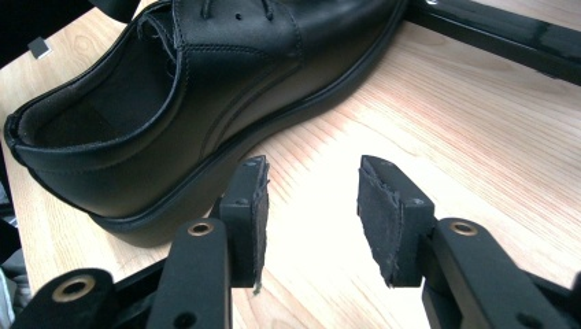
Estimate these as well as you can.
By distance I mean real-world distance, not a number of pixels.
(1) I'm wondering how far pixel (151, 176) is from pixel (306, 59).
Solution: 11.1 centimetres
(2) How far away does pixel (121, 156) sit from the point where this was shot?
Solution: 14.1 centimetres
(3) Find which of pixel (466, 108) and pixel (358, 302) lies farther from the camera.
Solution: Pixel (466, 108)
(4) Now find how far pixel (487, 196) is from pixel (121, 156).
Solution: 19.3 centimetres
(5) How far back from the lens is pixel (487, 196)?
Solution: 16.5 centimetres
(6) the depth at pixel (425, 69)?
Solution: 22.0 centimetres
(7) Where along the depth axis is pixel (306, 59), counting from the camera?
Solution: 18.0 centimetres
